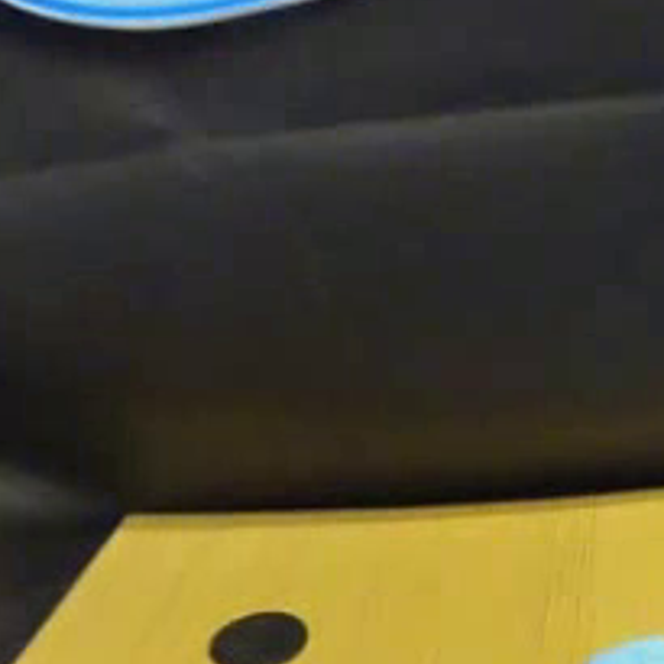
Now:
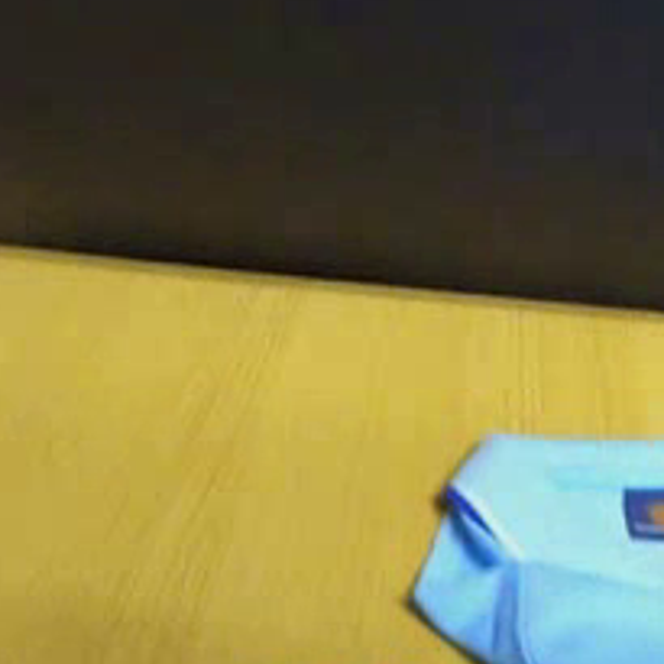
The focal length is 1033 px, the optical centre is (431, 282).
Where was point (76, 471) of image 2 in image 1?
out of view
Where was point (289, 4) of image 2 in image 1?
[538, 263]
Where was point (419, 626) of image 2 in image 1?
out of view
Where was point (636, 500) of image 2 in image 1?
out of view
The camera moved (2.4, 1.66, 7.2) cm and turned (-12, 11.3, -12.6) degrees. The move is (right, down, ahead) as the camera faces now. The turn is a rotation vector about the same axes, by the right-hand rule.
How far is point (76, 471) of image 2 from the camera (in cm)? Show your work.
Same point in image 1: out of view, so can't triangulate
Estimated depth ≈ 39.3 cm
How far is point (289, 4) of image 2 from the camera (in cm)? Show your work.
Same point in image 1: (538, 263)
Lens distortion: too large to triangulate
Estimated depth ≈ 38.7 cm
